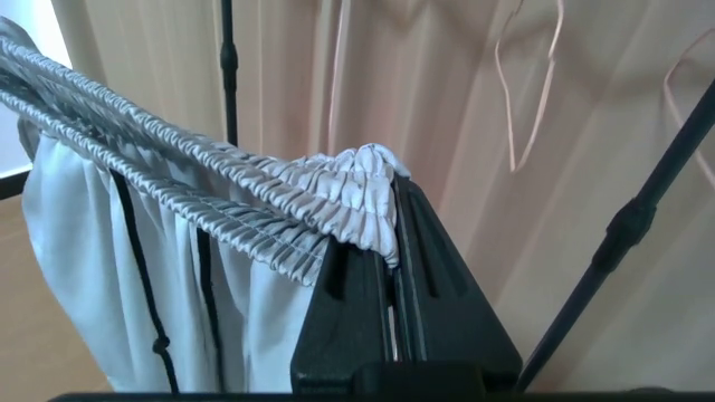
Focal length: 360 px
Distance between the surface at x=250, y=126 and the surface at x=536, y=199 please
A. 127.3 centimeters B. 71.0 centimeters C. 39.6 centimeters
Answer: B.
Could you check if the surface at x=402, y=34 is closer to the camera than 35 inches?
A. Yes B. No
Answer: A.
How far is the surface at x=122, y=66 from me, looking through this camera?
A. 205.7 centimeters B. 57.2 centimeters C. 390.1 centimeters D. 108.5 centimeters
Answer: D.
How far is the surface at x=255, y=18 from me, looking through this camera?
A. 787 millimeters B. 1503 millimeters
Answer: A.
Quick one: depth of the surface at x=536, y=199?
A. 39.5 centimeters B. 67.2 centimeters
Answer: B.
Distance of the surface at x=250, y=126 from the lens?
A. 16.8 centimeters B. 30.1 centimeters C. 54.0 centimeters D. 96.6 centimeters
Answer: D.
